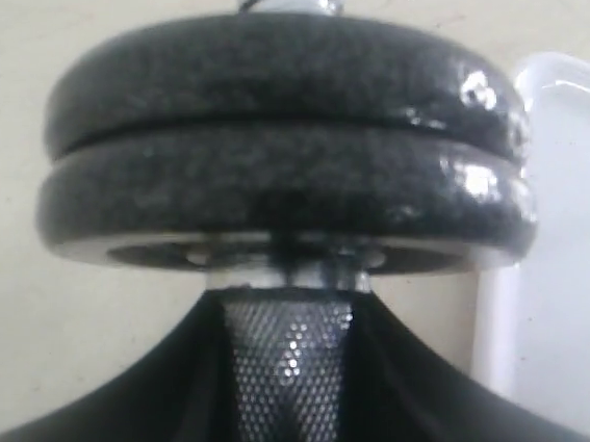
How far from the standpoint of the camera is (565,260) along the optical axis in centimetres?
21.3

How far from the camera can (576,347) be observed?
20.0 centimetres

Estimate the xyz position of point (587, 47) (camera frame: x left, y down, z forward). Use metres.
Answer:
(-0.149, -0.089, 0.262)

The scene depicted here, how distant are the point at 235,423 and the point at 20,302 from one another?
0.116 metres

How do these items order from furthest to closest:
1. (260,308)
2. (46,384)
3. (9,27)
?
(9,27), (46,384), (260,308)

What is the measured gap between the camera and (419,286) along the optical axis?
0.652 feet

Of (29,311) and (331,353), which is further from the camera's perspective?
(29,311)

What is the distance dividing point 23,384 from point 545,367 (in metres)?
0.181

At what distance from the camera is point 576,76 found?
0.821ft

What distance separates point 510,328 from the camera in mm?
198

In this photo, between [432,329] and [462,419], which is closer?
[462,419]

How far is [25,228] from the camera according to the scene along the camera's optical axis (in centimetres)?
18.1

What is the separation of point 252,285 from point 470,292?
0.446ft

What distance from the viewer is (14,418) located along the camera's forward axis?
0.160 metres

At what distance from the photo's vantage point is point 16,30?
0.208m

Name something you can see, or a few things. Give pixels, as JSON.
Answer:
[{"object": "black plate", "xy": [275, 72]}, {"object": "far-end disc", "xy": [275, 201]}]

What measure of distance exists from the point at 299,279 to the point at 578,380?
15.9 cm

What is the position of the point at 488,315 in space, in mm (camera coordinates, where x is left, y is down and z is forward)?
(-74, 36, 197)
